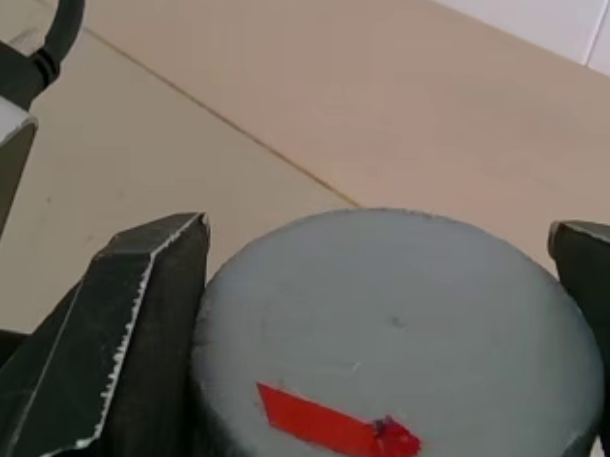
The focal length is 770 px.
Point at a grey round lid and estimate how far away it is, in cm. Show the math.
Pixel: (414, 321)
Edge pixels: (193, 376), (600, 389)
Size in pixels = √((600 - 193)² + (389 - 376)²) = 407 px
Real size ≈ 4.2 cm
Distance = focal length × real size / size in pixels = 770 × 4.2 / 407 = 7.9 cm
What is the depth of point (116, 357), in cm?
6.4
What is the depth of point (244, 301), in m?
0.087
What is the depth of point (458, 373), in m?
0.079
